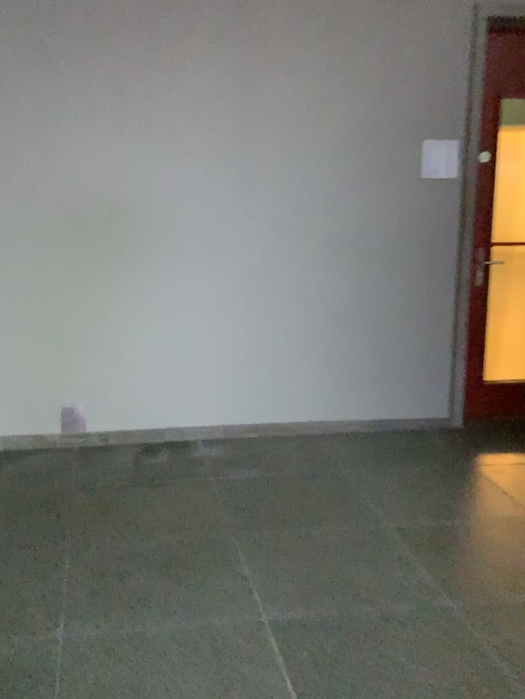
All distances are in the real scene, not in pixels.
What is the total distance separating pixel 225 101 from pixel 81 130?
0.79 metres

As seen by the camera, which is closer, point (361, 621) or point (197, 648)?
point (197, 648)

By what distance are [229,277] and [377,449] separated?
1259mm

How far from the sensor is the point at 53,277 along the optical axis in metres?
4.59

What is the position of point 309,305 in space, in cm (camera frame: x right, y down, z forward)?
(27, -25, 489)

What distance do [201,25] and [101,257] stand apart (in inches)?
53.1

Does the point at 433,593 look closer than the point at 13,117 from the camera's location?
Yes

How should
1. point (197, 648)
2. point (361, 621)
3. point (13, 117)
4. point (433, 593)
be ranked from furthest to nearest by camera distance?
point (13, 117), point (433, 593), point (361, 621), point (197, 648)

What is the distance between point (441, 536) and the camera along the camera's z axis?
3.65 meters

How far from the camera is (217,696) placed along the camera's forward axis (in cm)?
255

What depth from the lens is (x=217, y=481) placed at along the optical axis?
426 cm

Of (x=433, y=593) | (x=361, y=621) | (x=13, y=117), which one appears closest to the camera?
(x=361, y=621)

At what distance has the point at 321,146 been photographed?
15.5 feet

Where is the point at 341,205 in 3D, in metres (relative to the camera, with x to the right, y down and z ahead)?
(0.45, -0.81, 4.80)

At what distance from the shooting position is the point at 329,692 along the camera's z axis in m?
2.58

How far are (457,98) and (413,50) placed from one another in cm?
37

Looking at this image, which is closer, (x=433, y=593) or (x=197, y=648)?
(x=197, y=648)

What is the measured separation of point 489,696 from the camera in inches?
102

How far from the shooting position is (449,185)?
4882 millimetres

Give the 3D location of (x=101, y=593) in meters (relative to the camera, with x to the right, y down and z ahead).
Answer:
(-0.58, 0.88, 3.13)

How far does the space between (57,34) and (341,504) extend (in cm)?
277

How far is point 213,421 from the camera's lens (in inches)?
194

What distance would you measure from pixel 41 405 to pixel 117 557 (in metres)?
1.54
